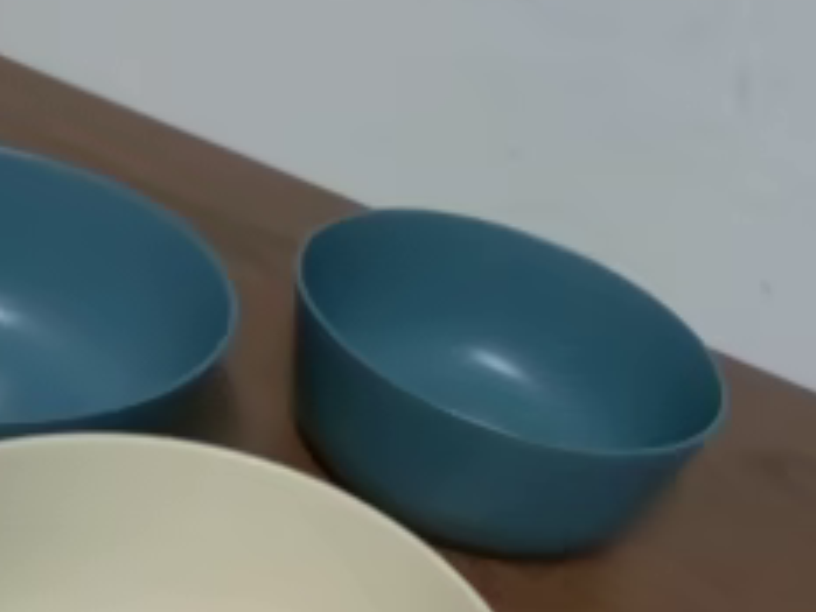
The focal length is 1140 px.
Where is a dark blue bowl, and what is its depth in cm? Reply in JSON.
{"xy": [509, 389], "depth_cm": 49.2}
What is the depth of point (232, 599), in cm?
30.0
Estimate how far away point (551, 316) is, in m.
0.489
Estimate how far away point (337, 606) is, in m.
0.294
